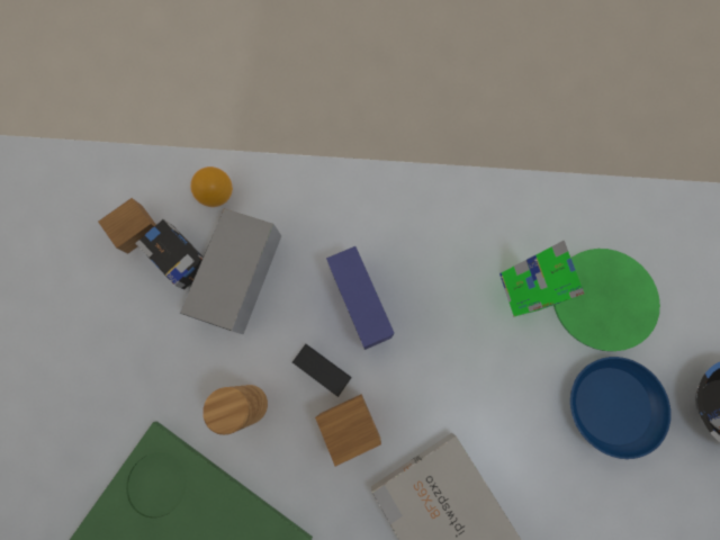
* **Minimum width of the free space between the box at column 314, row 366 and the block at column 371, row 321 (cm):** 2.7 cm
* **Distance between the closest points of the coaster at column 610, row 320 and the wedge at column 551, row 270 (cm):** 1.4 cm
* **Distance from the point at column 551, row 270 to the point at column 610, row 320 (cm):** 10.5 cm
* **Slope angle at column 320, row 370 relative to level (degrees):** 0°
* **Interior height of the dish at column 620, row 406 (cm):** 1.2 cm
